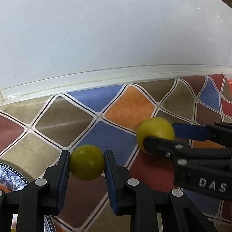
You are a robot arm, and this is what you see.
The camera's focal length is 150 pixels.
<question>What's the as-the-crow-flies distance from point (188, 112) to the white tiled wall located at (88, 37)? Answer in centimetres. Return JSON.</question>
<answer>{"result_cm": 22.0}</answer>
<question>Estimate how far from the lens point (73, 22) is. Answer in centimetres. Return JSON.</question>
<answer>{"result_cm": 16.1}</answer>
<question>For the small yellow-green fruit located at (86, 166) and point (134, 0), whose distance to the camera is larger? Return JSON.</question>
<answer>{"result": "point (134, 0)"}</answer>
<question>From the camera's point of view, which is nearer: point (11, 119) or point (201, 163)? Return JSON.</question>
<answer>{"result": "point (201, 163)"}</answer>
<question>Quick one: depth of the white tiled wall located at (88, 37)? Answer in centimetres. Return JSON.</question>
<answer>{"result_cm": 18.4}</answer>
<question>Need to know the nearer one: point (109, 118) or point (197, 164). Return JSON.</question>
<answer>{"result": "point (197, 164)"}</answer>
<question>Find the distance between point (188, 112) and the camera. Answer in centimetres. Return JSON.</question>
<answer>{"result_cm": 26.4}</answer>
